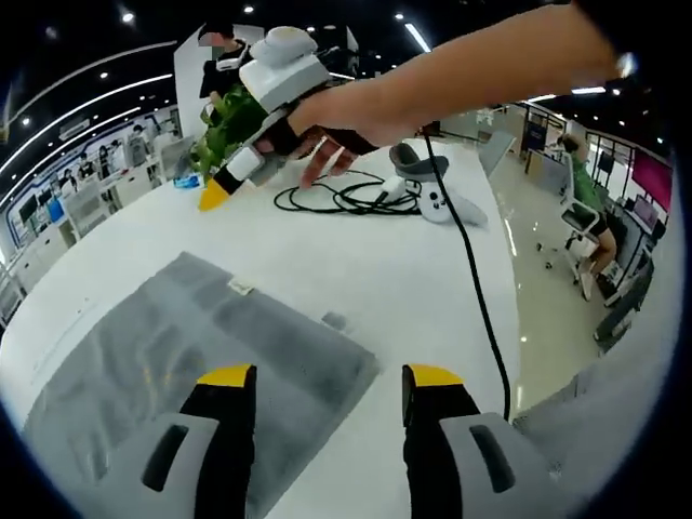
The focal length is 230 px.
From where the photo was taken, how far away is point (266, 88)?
0.14 m

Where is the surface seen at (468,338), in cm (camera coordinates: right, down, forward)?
(13.2, 7.7, 19.8)

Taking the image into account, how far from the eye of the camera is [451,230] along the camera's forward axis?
1.177 ft

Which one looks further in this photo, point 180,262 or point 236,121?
point 236,121

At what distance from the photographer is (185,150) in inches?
75.65

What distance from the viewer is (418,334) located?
20.8cm

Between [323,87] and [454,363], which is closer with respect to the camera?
[323,87]

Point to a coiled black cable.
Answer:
(346, 198)

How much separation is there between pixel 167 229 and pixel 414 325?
1.694 feet

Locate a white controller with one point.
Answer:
(438, 200)

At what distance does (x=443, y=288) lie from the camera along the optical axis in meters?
0.26

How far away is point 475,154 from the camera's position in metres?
1.03

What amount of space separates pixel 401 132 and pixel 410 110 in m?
0.03

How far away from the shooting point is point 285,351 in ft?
0.65

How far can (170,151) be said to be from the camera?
1765 mm

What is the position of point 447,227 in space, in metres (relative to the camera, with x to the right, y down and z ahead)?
(0.189, -0.063, 0.368)

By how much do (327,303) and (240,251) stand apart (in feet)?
0.55

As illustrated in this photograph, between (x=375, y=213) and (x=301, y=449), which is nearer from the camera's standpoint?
(x=301, y=449)

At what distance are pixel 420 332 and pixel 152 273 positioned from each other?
0.40 m
